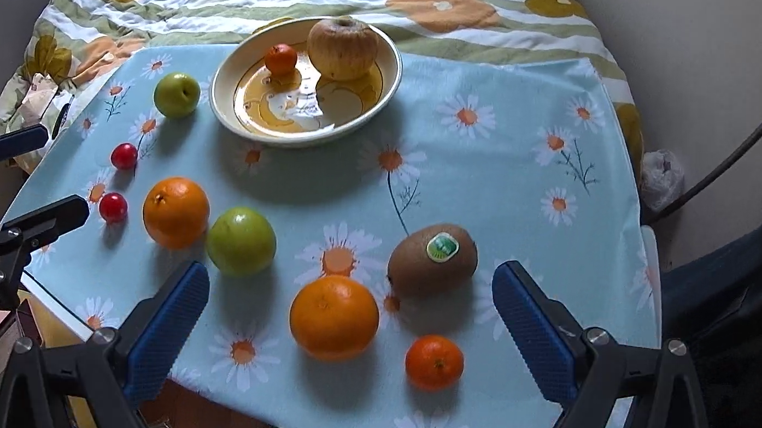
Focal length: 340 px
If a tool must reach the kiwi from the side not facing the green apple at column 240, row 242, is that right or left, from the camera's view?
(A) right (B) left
A
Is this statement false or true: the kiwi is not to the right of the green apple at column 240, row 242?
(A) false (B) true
A
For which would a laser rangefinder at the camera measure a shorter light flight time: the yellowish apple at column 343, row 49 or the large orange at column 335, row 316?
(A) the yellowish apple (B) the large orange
B
